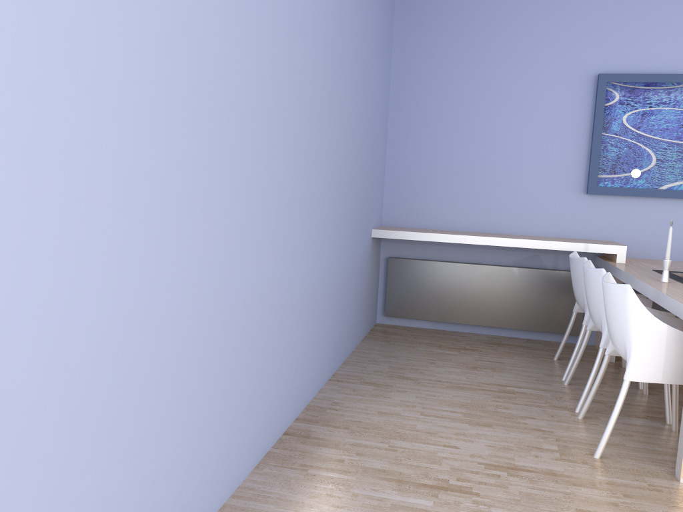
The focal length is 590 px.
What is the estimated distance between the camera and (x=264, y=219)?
2.31m

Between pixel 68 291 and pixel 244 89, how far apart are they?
1051 mm

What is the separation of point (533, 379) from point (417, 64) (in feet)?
8.66

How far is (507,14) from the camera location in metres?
4.62

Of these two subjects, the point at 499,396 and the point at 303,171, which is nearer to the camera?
the point at 303,171

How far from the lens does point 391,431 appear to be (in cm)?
284

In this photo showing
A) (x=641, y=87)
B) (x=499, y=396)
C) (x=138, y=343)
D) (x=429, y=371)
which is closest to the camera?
(x=138, y=343)

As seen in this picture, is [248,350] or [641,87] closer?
[248,350]

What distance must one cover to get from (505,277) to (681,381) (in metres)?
2.21

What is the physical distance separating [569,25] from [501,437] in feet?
10.7

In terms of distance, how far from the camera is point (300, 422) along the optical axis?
2893mm

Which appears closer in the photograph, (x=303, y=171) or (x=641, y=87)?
(x=303, y=171)

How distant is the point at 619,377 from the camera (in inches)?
154

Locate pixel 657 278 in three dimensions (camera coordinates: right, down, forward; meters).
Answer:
(1.83, 0.13, 3.43)

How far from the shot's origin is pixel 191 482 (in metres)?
1.86

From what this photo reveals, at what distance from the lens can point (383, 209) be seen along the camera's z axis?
5.00 m

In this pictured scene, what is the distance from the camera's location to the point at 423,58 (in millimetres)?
4797

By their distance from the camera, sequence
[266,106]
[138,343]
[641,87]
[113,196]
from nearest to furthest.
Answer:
1. [113,196]
2. [138,343]
3. [266,106]
4. [641,87]

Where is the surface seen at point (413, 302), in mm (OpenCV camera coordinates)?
(599, 387, 4941)

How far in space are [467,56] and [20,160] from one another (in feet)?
13.8

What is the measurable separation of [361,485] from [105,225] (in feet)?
4.93

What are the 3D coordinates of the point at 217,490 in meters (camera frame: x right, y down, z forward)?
(-0.43, 0.82, 2.06)

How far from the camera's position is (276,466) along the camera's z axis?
2431 millimetres
